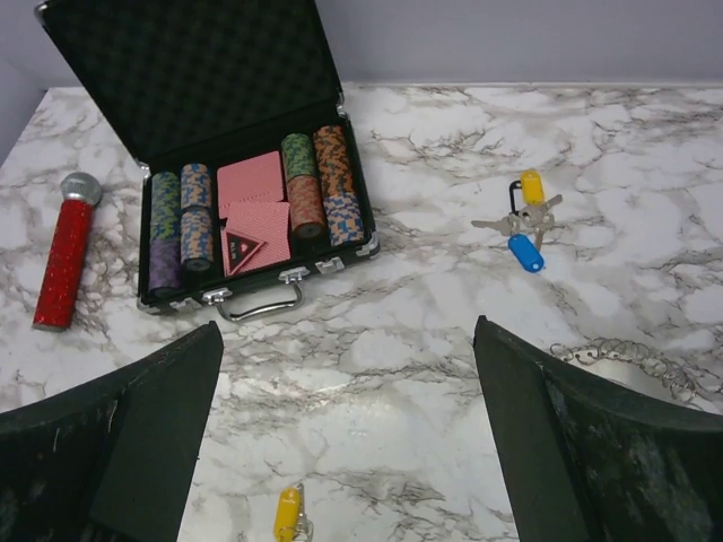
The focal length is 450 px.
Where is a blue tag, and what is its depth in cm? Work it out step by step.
Pixel: (521, 245)
Endpoints: (512, 235), (539, 270)
Apparent size = sqrt((539 - 512)^2 + (270 - 235)^2) = 44 px
Physical size: about 4.8 cm
Depth = focal length * physical size / apparent size = 450 * 4.8 / 44 = 49.1 cm
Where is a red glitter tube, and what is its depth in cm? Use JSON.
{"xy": [81, 189], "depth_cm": 62.7}
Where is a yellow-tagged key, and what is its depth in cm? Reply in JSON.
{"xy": [533, 194], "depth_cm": 50.4}
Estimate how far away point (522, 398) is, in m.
0.107
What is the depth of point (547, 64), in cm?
55.1
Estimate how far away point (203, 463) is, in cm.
47.2
